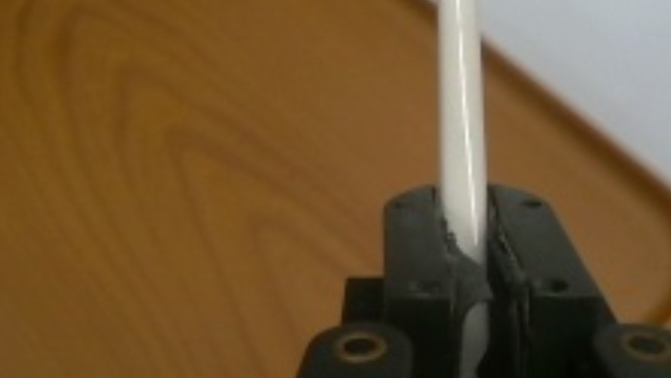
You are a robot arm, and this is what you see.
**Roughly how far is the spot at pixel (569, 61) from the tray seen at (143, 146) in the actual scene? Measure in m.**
About 0.192 metres

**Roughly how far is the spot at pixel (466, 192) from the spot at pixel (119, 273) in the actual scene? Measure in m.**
About 0.207 metres

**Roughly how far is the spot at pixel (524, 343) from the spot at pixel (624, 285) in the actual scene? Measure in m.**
About 0.169 metres

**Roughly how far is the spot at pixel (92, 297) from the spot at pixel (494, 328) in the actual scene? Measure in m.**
About 0.220 metres

